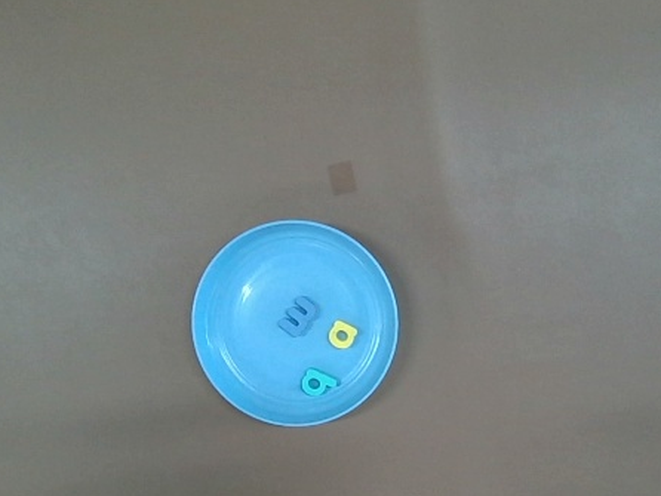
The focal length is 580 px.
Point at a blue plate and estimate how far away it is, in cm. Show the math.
Position in the image: (236, 286)
Edges: (191, 323), (399, 323)
Size in pixels = 399 − 191 = 208 px
Real size ≈ 19.9 cm
Depth = focal length × real size ÷ size in pixels = 580 × 19.9 ÷ 208 = 55.5 cm
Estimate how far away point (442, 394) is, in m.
0.573
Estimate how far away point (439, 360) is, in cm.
57.0
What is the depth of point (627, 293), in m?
0.559
